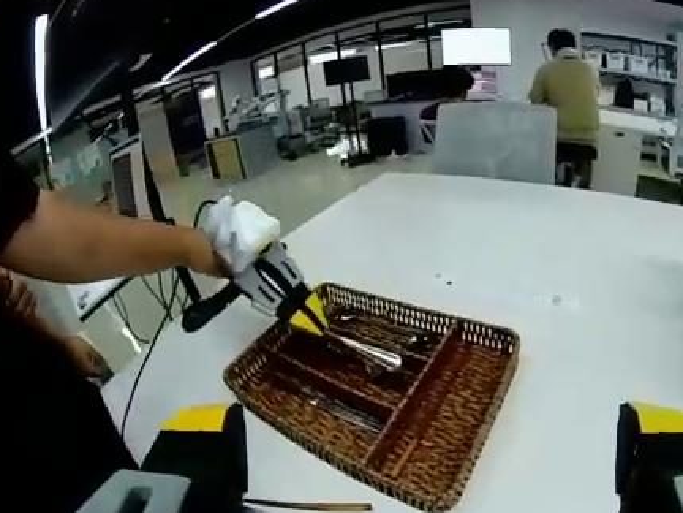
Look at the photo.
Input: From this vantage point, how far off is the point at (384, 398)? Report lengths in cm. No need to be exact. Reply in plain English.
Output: Around 41 centimeters.
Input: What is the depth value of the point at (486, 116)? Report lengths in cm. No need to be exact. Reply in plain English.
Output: Looks like 101 centimeters.
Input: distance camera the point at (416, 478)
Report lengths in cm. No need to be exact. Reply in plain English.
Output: It's roughly 30 centimeters from the lens.
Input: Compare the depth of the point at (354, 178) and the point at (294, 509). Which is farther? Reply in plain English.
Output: The point at (354, 178), I'd say.
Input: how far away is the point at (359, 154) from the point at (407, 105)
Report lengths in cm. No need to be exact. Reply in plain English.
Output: Roughly 95 centimeters in a straight line.
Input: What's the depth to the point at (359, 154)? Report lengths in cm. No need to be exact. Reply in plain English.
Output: 452 centimeters, roughly.
